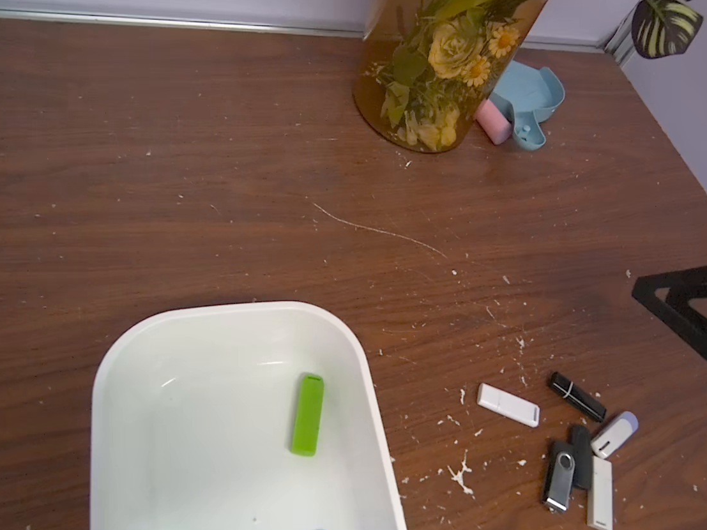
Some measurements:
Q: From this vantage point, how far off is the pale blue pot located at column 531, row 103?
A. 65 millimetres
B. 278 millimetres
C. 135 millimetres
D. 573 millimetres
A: D. 573 millimetres
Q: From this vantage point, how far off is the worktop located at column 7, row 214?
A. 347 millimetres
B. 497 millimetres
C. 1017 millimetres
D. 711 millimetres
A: A. 347 millimetres
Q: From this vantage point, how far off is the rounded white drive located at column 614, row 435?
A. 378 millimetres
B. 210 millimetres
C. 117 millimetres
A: A. 378 millimetres
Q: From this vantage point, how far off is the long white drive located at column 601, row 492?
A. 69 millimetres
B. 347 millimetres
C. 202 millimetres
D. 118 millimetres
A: B. 347 millimetres
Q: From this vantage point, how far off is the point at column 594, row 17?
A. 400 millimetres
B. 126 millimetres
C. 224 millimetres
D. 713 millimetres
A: D. 713 millimetres
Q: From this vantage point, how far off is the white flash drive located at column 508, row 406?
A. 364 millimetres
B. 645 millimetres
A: A. 364 millimetres
